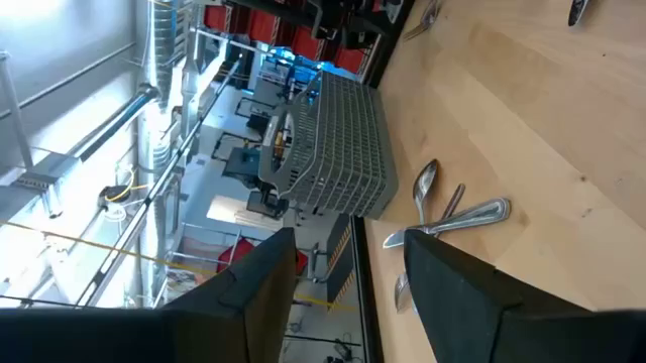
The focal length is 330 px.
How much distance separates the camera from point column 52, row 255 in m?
3.21
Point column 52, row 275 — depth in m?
3.28
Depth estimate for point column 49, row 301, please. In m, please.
3.25
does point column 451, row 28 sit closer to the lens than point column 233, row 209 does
Yes
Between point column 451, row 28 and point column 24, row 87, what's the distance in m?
3.66
